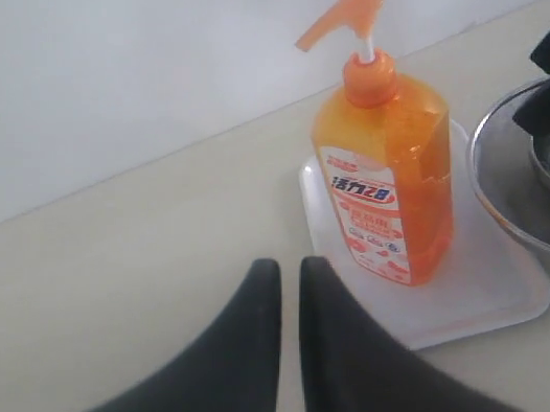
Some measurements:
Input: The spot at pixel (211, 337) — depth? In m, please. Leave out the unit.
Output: 0.082
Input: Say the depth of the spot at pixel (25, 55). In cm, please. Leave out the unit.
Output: 55.3
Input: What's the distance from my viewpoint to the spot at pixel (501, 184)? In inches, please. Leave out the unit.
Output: 19.2
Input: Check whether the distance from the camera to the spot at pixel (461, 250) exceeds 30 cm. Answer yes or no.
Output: Yes
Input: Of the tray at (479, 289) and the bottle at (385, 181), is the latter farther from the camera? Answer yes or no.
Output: No
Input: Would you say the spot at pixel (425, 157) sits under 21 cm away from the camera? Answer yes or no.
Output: No
